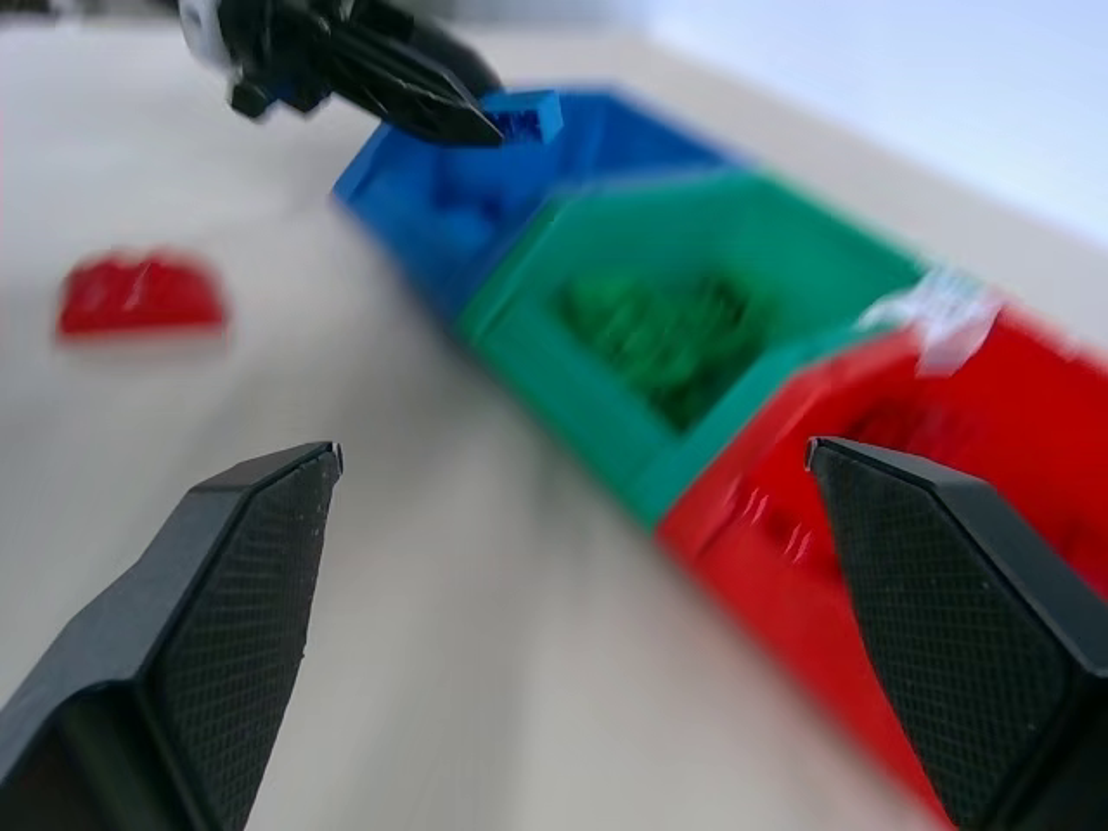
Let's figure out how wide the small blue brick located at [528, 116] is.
Around 1.7 centimeters, I'd say.
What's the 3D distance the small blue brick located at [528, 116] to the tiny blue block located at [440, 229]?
About 7.0 centimeters, straight-line.
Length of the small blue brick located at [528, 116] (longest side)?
It's 2.6 centimeters long.
